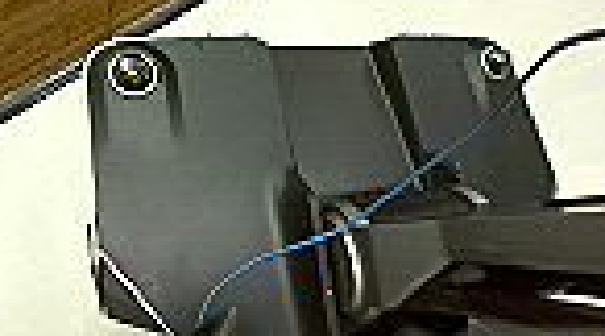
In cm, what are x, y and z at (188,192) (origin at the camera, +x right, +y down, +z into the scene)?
(-12.7, 2.8, 41.4)

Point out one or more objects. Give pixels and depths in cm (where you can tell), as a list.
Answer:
- pale floor (22,242): 59.6 cm
- thin blue cable (375,205)

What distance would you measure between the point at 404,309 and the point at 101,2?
738 mm

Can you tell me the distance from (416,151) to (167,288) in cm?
37.5

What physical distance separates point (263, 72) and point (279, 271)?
246 mm

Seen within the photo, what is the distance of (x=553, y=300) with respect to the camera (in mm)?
266

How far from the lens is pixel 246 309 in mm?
393

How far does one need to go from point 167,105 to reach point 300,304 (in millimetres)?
269

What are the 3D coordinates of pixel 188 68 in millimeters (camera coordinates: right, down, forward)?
(-139, -121, 450)

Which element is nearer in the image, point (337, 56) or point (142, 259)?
point (142, 259)

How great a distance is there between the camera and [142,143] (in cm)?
41.6

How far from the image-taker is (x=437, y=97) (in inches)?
22.74

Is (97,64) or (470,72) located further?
(470,72)

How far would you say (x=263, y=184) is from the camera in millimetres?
433

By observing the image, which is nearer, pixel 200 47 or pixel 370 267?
pixel 370 267

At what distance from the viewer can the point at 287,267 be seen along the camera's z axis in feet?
1.313

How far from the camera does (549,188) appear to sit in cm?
59.2

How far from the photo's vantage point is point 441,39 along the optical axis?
0.611 metres
